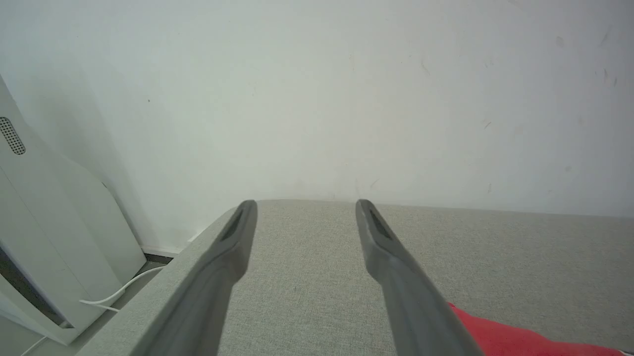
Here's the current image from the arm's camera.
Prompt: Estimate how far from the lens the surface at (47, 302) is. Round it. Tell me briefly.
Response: Depth: 58 centimeters.

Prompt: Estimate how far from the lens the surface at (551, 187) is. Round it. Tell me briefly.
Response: Depth: 42 centimeters.

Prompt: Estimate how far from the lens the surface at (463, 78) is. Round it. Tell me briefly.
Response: Depth: 38 centimeters.

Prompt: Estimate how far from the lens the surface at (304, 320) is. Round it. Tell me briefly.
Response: Depth: 23 centimeters.

